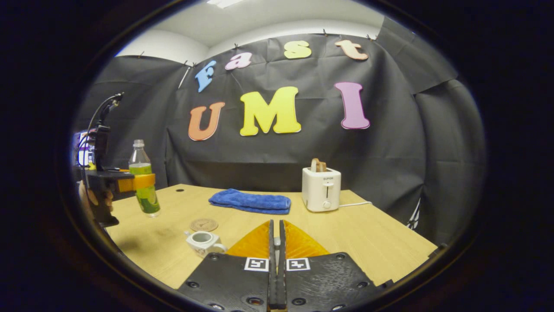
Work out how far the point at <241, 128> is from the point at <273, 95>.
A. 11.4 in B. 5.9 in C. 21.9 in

A

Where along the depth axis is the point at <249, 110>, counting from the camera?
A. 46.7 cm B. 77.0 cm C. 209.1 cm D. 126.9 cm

B

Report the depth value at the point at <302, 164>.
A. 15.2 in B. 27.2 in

B

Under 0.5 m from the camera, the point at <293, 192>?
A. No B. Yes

A

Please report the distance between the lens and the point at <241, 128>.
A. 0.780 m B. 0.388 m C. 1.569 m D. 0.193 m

A

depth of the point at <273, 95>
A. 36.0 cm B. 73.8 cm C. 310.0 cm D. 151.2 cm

B

